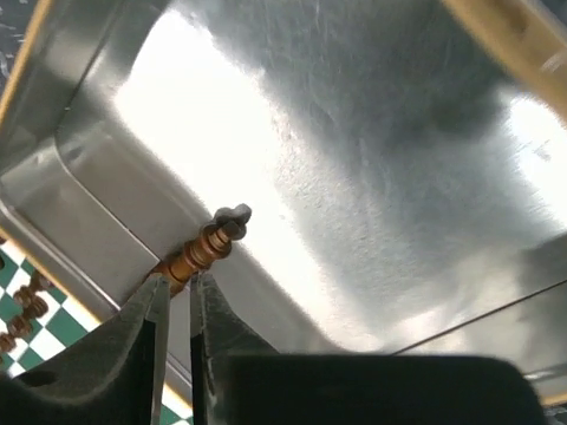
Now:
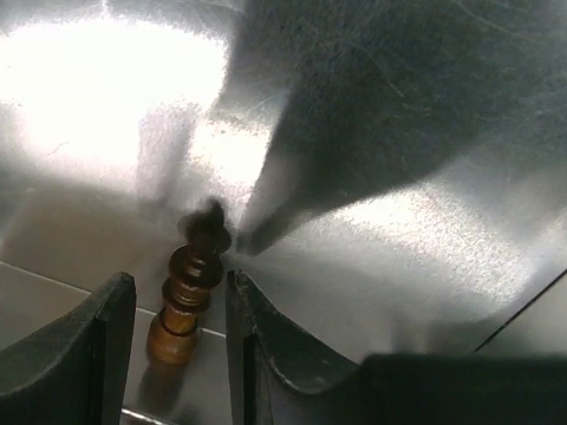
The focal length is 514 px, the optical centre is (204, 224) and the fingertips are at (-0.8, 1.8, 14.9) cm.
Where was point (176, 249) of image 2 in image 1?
[207, 224]
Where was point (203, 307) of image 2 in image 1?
[202, 268]
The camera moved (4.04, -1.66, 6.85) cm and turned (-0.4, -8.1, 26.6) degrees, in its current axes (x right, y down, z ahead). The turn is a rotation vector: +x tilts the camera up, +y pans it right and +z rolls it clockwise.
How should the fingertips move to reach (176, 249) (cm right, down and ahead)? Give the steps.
In image 1: (207, 224)
Lens distortion: small
Without the rotation = (207, 224) rotated by (0.4, 8.1, -26.6) degrees = (276, 202)
Shift in x = 276 - 176 = 100 px
Pixels from centre = 276 - 204 = 72 px
Depth = (focal length · move right - pixels from centre · move ahead) / shift = (514 · 4.04 - 72 · 6.85) / 100 = (2076.56 - 493.2) / 100 = 1583.36 / 100 = 15.8 cm
Right of the camera = (x - centre x) · depth / focal length = (176 - 204) · 15.8 / 514 = -0.9 cm
Down from the camera = (y - centre y) · depth / focal length = (249 - 224) · 15.8 / 514 = 0.8 cm
From the fingertips = (right, down, depth) - fingertips = (-0.9, 0.8, 15.8) - (-0.8, 1.8, 14.9) = (-0.1, -1.0, 0.9) cm
If I closed now, would that point be between the fingertips? maybe
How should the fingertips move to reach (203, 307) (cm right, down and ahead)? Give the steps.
In image 1: (202, 268)
Lens distortion: small
Without the rotation = (202, 268) rotated by (0.4, 8.1, -26.6) degrees = (292, 244)
Shift in x = 292 - 203 = 89 px
Pixels from centre = 292 - 204 = 88 px
Depth = (focal length · move right - pixels from centre · move ahead) / shift = (514 · 4.04 - 88 · 6.85) / 89 = (2076.56 - 602.8) / 89 = 1473.76 / 89 = 16.6 cm
Right of the camera = (x - centre x) · depth / focal length = (203 - 204) · 16.6 / 514 = 0.0 cm
Down from the camera = (y - centre y) · depth / focal length = (307 - 224) · 16.6 / 514 = 2.7 cm
From the fingertips = (right, down, depth) - fingertips = (0.0, 2.7, 16.6) - (-0.8, 1.8, 14.9) = (0.8, 0.9, 1.7) cm
If I closed now, would that point be between the fingertips? no
